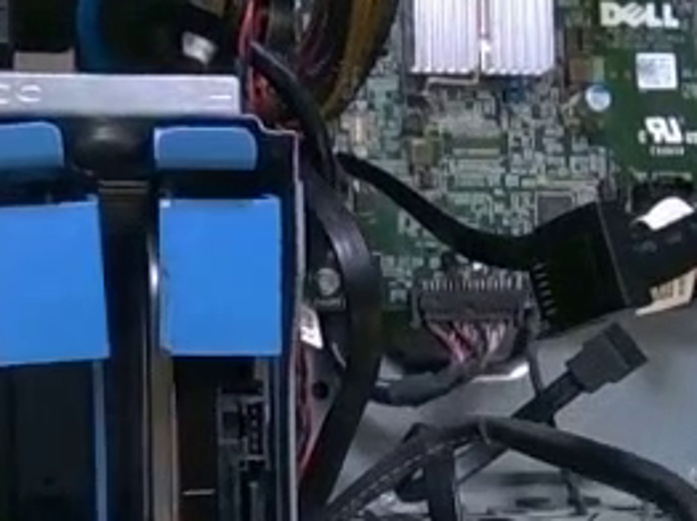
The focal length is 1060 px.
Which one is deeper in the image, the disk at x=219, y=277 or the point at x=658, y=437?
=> The point at x=658, y=437
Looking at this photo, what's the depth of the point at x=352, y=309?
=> 21.3 cm
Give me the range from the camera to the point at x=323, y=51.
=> 26.0 cm
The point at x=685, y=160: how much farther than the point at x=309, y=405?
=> 12.1 cm
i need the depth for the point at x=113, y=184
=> 18.1 cm
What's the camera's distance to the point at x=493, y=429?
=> 30.0 cm
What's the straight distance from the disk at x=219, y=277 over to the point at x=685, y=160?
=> 21.8 cm
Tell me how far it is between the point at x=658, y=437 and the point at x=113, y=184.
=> 23.0 cm
